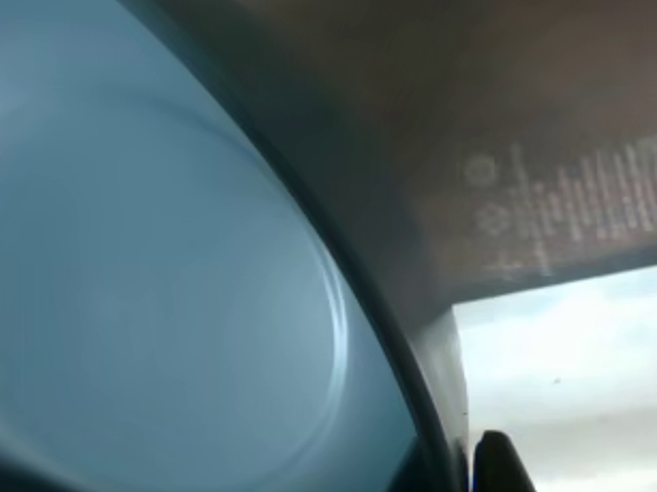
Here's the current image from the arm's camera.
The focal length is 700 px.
### Which lies at the greater depth: the spot at (463, 103) or the spot at (46, 330)?
spot at (463, 103)

### nearer the camera? the spot at (634, 330) or the spot at (426, 473)
spot at (426, 473)

### In this photo, does the white label near (619, 379) lie less than 30 centimetres from the point the shot was taken from? Return a boolean.
true

### Report the depth value at the spot at (399, 155). Use cm. Number only.
21.5

### From where the camera stands, is the spot at (347, 7) or the spot at (245, 214) closer?
spot at (245, 214)

